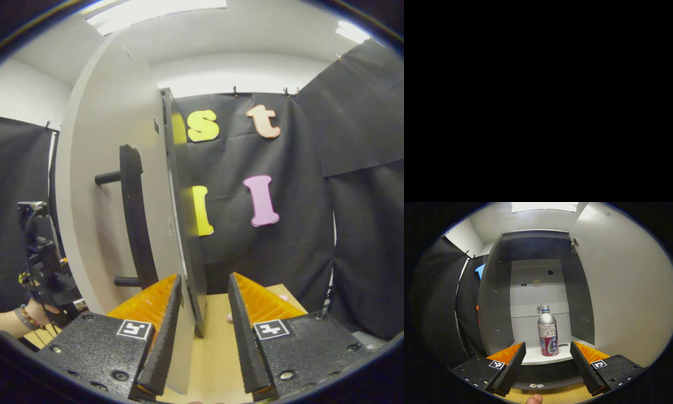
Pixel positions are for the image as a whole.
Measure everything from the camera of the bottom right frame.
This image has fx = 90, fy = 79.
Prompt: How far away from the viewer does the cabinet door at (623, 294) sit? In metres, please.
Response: Maybe 0.125 metres.

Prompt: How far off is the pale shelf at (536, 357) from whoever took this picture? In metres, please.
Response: Approximately 0.246 metres.

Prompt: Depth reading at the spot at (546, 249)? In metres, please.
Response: Its depth is about 0.427 metres.

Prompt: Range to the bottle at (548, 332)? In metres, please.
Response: The bottle at (548, 332) sits about 0.253 metres away.

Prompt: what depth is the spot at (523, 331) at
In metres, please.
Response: I'd estimate 0.477 metres.

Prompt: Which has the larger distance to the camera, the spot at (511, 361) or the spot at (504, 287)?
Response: The spot at (504, 287) lies farther out.

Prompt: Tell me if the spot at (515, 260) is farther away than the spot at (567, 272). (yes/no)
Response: Yes

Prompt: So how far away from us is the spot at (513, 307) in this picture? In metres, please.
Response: About 0.495 metres.

